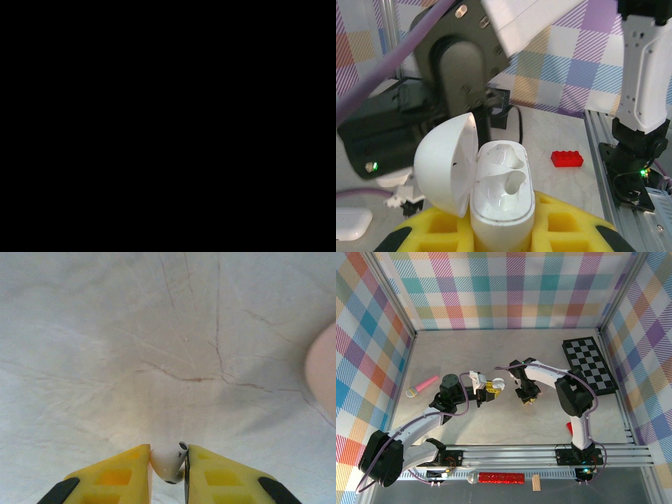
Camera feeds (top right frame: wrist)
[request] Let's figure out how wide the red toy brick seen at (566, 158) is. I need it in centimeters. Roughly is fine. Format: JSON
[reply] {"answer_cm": 4}
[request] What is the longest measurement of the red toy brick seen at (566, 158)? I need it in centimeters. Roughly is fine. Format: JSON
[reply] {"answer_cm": 7}
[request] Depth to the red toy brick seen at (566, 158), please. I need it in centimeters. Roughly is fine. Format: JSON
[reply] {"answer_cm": 45}
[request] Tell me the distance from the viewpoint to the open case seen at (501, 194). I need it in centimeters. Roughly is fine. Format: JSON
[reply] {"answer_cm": 6}
